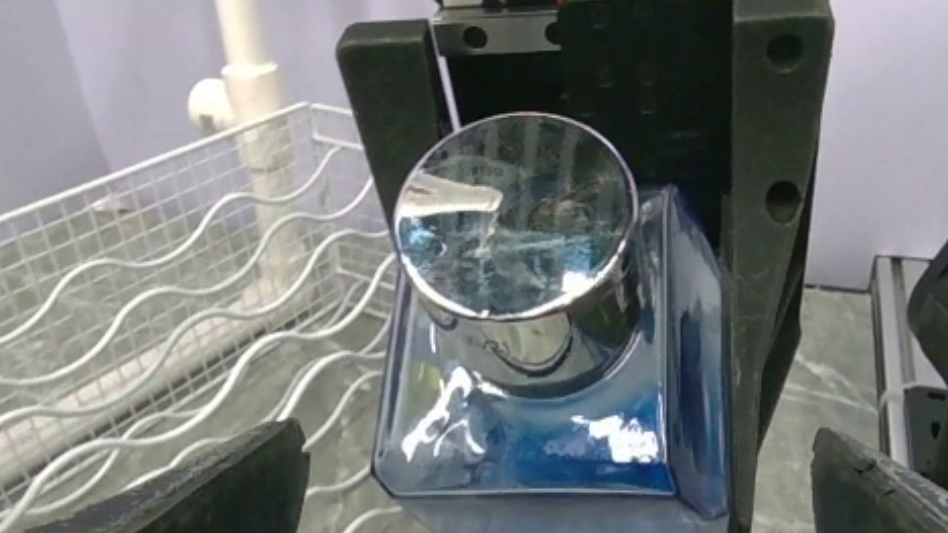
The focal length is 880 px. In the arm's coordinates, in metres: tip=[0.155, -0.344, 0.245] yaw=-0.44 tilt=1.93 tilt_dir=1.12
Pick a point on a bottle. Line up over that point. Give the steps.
Bottle: pixel (554, 418)
Where the gripper would land: (555, 446)
Gap right in the image ≈ 0.000 m
Gap up in the image ≈ -0.007 m (measured parallel to the ground, though from here the point appears above the landing spot)
Image right, in the arm's axes = (cos(yaw), sin(yaw)) = (cos(-0.44), sin(-0.44)) = (0.905, -0.426)
Image up, in the arm's axes = (-sin(yaw), cos(yaw)) = (0.426, 0.905)
Move = gap right * image right + gap up * image up = 0.000 * (0.905, -0.426) + (-0.007) * (0.426, 0.905) = (-0.003, -0.006) m
Target = tip + move = (0.155, -0.344) + (-0.003, -0.006) = (0.152, -0.350) m
Distance to move = sqrt((-0.003)^2 + (-0.006)^2) = 0.007 m
Lined up to begin with (within 0.02 m)? 0.007 < 0.02, so yes
